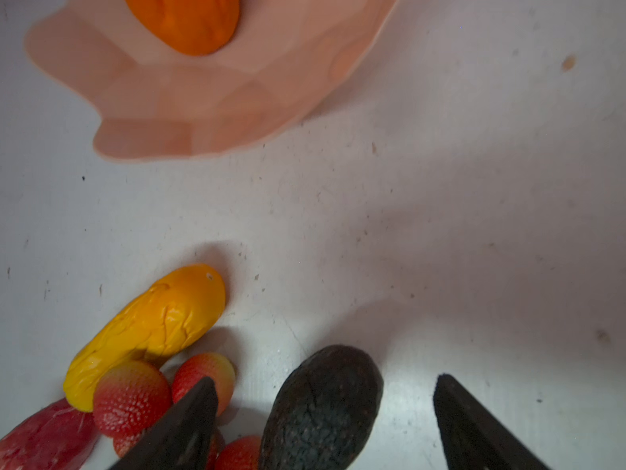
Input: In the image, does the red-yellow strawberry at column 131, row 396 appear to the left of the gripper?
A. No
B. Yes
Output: B
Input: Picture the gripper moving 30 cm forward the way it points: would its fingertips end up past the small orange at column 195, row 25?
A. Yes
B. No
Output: A
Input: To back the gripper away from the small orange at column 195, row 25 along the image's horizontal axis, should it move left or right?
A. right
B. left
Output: A
